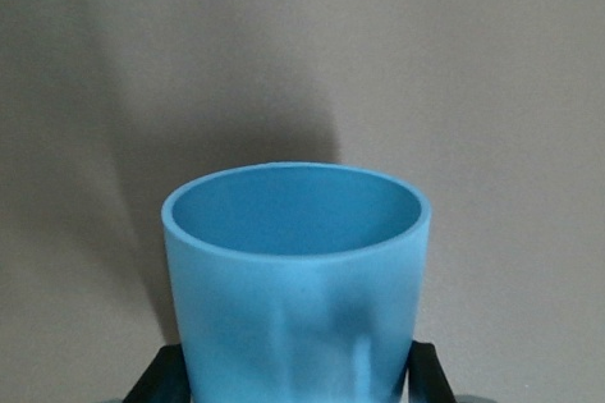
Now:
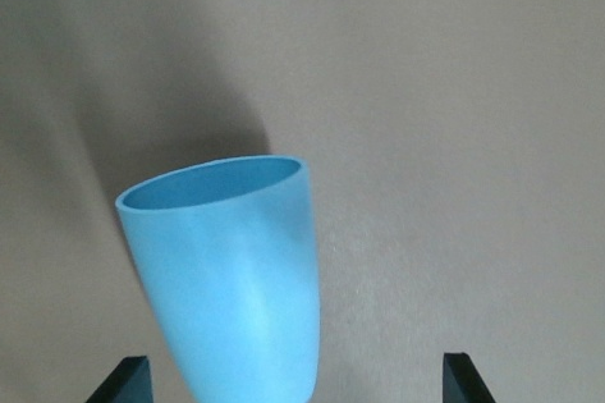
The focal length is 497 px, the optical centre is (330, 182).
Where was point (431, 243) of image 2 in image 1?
[497, 285]
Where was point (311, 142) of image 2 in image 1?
[372, 147]
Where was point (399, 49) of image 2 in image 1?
[490, 45]
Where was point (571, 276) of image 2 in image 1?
out of view
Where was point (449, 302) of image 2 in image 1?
[508, 358]
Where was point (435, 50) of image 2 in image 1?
[531, 52]
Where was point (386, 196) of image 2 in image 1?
[453, 223]
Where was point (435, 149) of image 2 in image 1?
[516, 171]
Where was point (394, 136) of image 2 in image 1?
[471, 151]
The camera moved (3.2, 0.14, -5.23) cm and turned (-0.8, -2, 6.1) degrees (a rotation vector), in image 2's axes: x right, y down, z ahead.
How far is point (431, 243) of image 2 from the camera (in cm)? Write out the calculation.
Match in image 1: (497, 285)
Lens distortion: small
With the camera's turn undone = (497, 285) rotated by (0.8, 2, -6.1) degrees = (526, 260)
Shift in x = 526 − 431 = 95 px
Pixels from centre = 526 − 330 = 196 px
Depth = (focal length × move right − pixels from centre × move ahead) / shift = (497 × 3.2 − 196 × (-5.23)) / 95 = (1590.4 − (-1025.08)) / 95 = 2615.48 / 95 = 27.5 cm
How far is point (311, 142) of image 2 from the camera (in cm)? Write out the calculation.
Match in image 1: (372, 147)
Lens distortion: small
With the camera's turn undone = (372, 147) rotated by (0.8, 2, -6.1) degrees = (385, 135)
Shift in x = 385 − 311 = 74 px
Pixels from centre = 385 − 330 = 55 px
Depth = (focal length × move right − pixels from centre × move ahead) / shift = (497 × 3.2 − 55 × (-5.23)) / 74 = (1590.4 − (-287.65)) / 74 = 1878.05 / 74 = 25.4 cm
